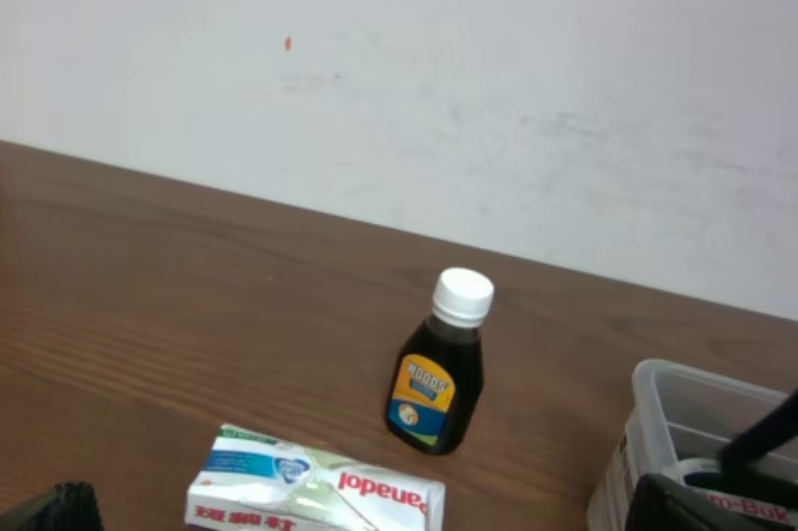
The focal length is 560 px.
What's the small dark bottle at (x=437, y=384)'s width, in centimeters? 5cm.
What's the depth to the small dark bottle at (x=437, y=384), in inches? 12in.
